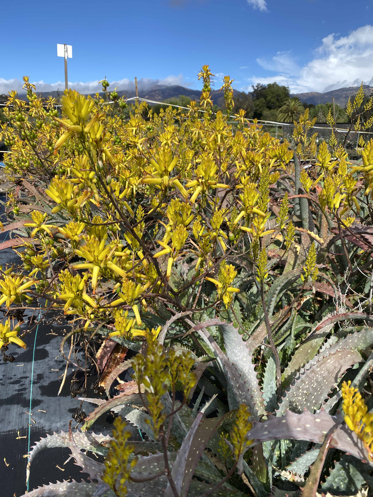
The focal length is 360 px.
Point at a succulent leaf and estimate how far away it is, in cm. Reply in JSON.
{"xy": [64, 442], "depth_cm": 87.4}
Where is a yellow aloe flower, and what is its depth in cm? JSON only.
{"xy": [98, 258], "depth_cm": 74.8}
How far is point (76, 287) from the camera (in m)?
0.82
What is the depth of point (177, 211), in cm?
83.6
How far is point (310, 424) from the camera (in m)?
0.65
